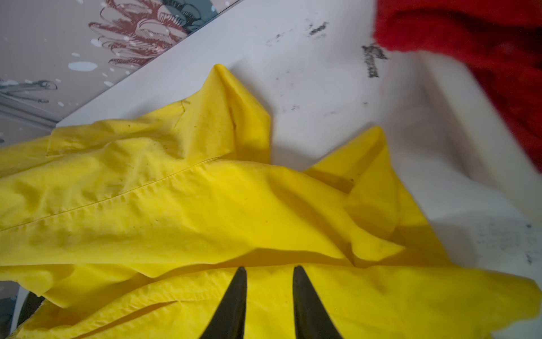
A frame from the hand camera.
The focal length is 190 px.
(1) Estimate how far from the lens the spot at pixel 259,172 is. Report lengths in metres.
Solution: I'd estimate 0.197 metres.
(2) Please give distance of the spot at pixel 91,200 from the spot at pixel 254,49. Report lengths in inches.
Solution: Approximately 11.7 inches.
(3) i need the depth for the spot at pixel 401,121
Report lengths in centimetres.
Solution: About 20.2 centimetres.
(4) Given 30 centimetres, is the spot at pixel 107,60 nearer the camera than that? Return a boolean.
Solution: false
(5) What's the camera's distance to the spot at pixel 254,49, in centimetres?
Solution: Somewhere near 31.2 centimetres.
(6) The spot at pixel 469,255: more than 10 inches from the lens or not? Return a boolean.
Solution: false
